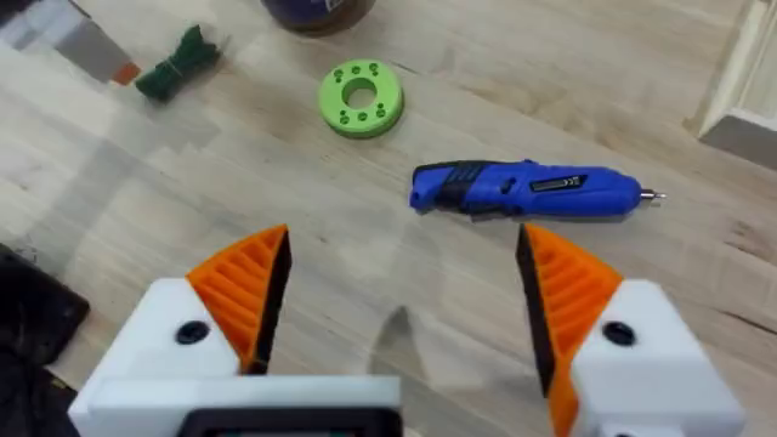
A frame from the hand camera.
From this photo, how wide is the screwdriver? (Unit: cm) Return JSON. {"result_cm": 5.0}
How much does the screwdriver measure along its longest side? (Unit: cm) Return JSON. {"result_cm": 22.7}
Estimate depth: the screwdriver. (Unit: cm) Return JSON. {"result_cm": 39.4}
